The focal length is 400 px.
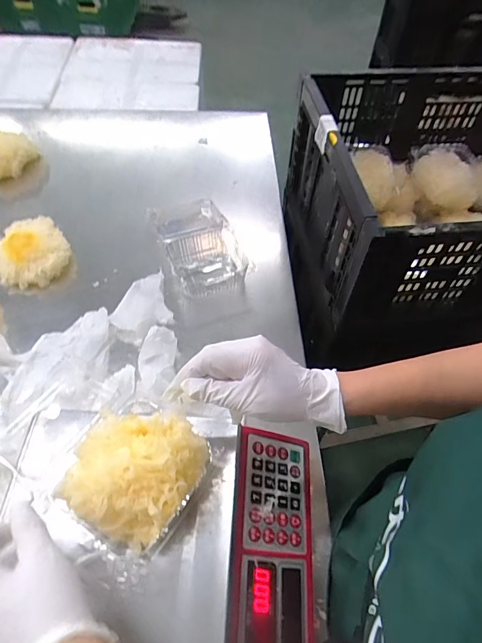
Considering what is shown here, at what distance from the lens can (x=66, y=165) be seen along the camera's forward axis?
99.3 cm

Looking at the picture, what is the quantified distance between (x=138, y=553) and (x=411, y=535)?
23.8cm

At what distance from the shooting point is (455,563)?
0.187m

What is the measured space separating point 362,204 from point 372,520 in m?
0.412

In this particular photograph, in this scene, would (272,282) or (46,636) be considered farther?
(272,282)

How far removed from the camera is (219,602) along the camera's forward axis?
33.1 centimetres

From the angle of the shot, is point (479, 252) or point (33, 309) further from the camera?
point (33, 309)

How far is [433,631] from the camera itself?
179mm

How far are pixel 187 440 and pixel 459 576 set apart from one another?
234 millimetres

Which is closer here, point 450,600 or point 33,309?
point 450,600

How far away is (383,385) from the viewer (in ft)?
1.120

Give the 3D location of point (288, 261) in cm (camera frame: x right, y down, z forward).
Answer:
(8.8, -10.8, 75.2)

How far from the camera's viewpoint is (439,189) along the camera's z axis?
0.722 meters

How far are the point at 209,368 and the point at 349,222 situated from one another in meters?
0.344

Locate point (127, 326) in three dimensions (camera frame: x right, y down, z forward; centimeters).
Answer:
(-17.4, 1.1, 62.9)

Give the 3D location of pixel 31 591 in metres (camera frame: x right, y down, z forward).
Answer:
(-0.132, 0.171, 0.246)

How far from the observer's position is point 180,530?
0.361m

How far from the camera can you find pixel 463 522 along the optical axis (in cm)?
20.0

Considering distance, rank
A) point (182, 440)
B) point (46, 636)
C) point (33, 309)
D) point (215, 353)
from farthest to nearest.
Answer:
point (33, 309) > point (182, 440) > point (215, 353) > point (46, 636)

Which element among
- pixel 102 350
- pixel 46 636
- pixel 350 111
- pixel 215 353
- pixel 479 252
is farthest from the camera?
pixel 350 111

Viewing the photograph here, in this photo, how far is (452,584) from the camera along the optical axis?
0.181m

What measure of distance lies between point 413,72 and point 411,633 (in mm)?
839

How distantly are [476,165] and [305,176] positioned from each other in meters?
0.360
